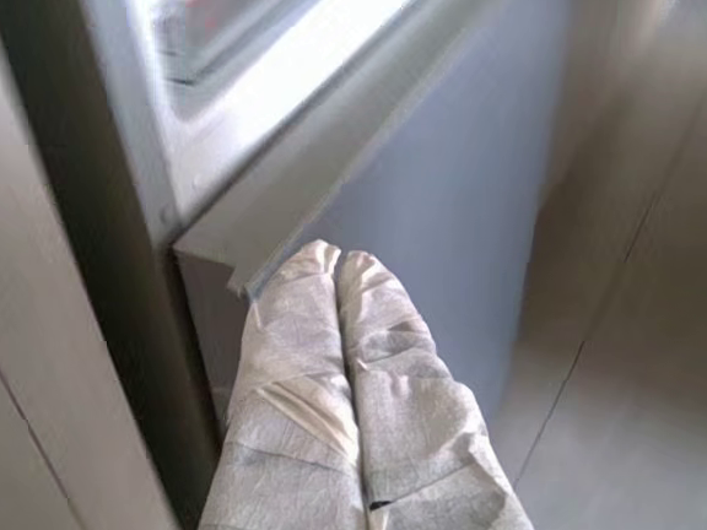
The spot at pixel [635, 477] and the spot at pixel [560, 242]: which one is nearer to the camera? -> spot at pixel [635, 477]
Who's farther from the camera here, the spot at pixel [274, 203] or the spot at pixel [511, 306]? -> spot at pixel [511, 306]
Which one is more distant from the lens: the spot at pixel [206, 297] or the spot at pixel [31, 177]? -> spot at pixel [206, 297]
